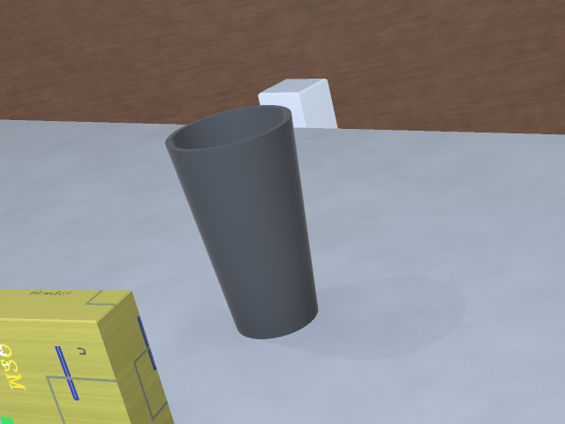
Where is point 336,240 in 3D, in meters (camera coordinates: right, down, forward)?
(0.034, 0.018, 0.587)

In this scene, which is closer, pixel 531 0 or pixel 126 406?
pixel 126 406

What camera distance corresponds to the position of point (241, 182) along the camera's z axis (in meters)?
0.448

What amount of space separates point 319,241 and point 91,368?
23.9 centimetres

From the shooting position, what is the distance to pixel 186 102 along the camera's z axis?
3311mm

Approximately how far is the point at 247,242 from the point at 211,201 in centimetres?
2.8

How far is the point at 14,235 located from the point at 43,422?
355mm

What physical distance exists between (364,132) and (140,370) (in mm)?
429

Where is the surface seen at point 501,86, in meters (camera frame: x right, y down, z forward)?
(0.759, -0.435, 3.199)

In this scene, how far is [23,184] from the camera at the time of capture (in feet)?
2.852

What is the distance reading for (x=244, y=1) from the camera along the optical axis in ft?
10.355

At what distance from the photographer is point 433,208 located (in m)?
0.599

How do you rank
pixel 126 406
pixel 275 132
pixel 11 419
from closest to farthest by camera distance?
pixel 126 406
pixel 11 419
pixel 275 132

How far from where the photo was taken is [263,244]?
0.464 metres

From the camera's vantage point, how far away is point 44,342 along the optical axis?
0.386 metres

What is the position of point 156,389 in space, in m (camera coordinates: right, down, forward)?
(-0.055, 0.077, 0.403)

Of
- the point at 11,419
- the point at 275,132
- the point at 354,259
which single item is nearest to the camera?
the point at 11,419

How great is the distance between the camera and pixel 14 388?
1.336 feet

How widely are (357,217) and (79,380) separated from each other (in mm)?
272

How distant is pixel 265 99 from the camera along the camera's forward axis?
1815 millimetres

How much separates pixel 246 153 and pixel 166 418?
129mm

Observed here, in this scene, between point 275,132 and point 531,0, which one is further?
point 531,0
